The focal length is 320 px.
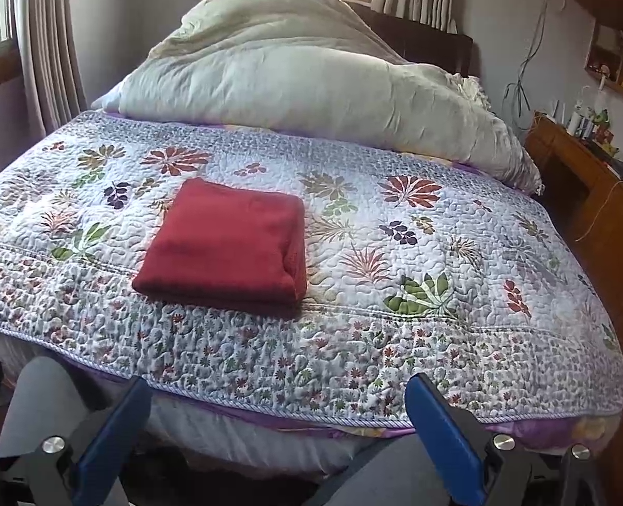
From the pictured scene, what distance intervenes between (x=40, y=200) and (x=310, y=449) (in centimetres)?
74.8

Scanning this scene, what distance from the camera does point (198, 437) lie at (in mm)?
394

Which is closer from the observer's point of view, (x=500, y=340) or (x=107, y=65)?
(x=500, y=340)

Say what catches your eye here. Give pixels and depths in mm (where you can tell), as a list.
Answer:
- bunched pale green duvet (309, 84): 870 mm
- wooden desk (583, 162)
- floral quilt (433, 327): 455 mm
- dark red cloth (229, 247): 452 mm

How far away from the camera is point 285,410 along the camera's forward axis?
1.214ft

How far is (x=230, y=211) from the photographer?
52.7 cm

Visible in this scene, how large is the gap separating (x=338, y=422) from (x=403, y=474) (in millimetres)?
114

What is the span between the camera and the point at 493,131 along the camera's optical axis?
951mm

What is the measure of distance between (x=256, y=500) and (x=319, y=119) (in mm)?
1073

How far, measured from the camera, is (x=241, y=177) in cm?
72.9

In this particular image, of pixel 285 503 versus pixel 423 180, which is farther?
pixel 423 180

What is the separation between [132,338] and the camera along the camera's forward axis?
1.248 ft

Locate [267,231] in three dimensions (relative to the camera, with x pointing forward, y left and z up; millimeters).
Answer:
(494, 69, 34)

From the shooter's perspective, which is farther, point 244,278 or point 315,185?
point 315,185

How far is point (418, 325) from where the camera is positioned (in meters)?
0.460

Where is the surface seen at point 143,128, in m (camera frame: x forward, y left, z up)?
(0.860, 0.518, 0.415)

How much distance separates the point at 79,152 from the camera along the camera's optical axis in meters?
0.684

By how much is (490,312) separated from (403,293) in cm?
18.1
